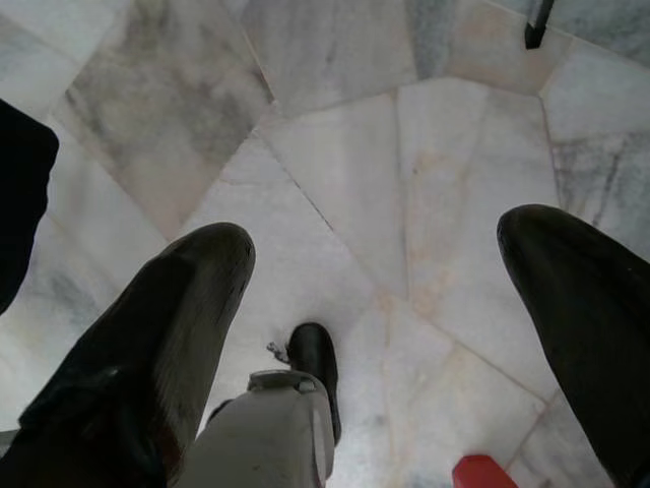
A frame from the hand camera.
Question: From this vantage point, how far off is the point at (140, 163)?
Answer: about 677 millimetres

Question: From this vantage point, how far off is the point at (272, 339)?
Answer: about 655 millimetres

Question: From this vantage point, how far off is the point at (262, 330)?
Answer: about 657 millimetres

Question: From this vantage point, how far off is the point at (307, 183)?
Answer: about 661 millimetres

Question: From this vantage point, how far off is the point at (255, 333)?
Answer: about 657 millimetres

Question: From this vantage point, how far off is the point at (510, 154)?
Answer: about 649 millimetres

